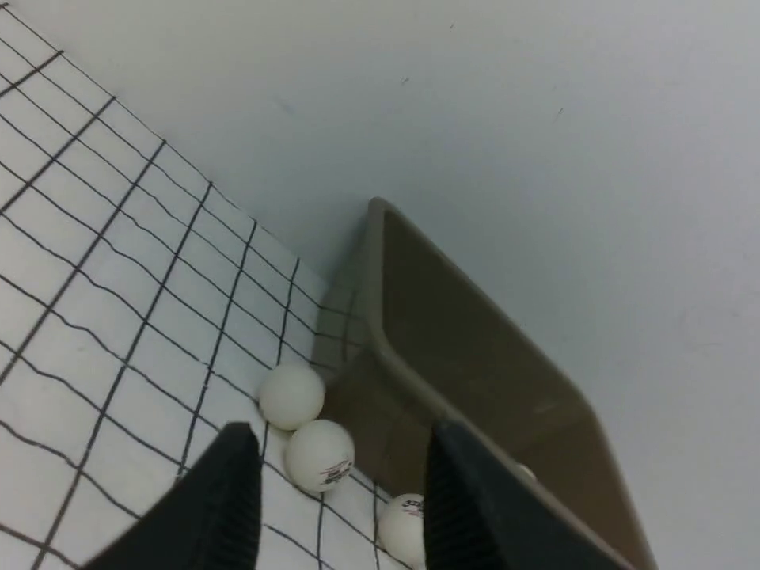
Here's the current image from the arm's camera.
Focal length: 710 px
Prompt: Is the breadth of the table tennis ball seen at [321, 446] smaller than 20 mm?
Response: no

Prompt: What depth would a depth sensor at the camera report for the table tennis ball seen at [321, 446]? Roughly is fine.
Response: approx. 410 mm

